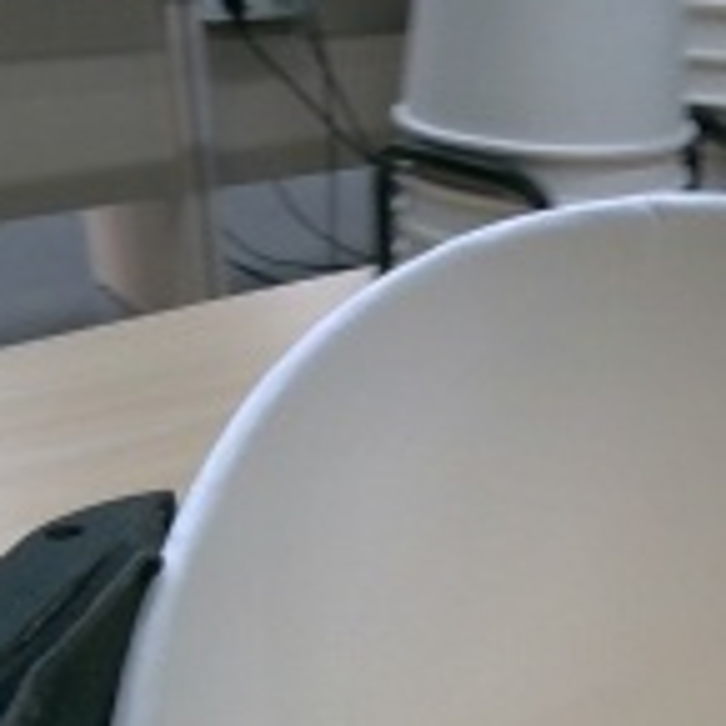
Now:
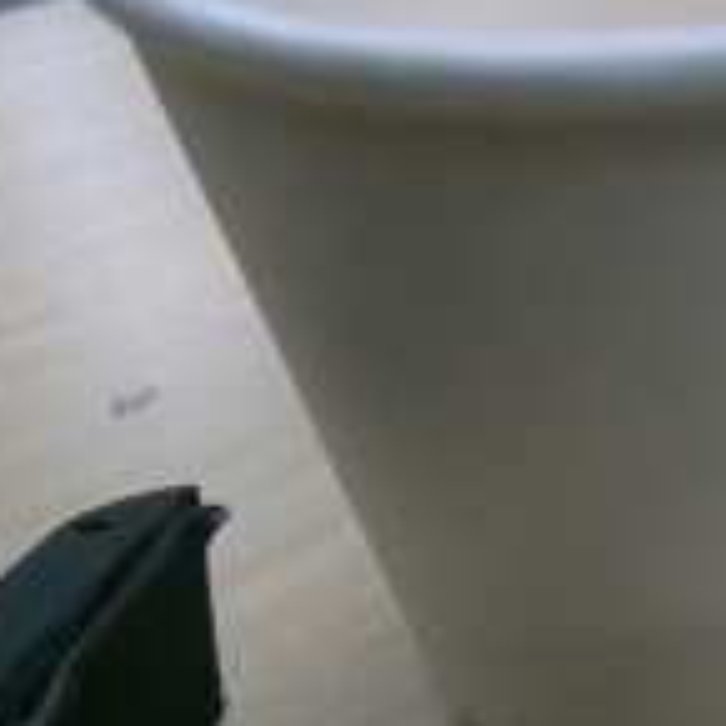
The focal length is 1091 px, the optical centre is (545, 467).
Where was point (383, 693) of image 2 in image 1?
out of view
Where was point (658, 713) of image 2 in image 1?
out of view
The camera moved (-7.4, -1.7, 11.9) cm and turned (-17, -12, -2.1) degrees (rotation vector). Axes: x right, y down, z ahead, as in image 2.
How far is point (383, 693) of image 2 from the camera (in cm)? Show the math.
Match in image 1: out of view, so can't triangulate
Depth by eye ~ 15.3 cm
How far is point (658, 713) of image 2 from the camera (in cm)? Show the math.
Match in image 1: out of view, so can't triangulate
Depth by eye ~ 12.2 cm
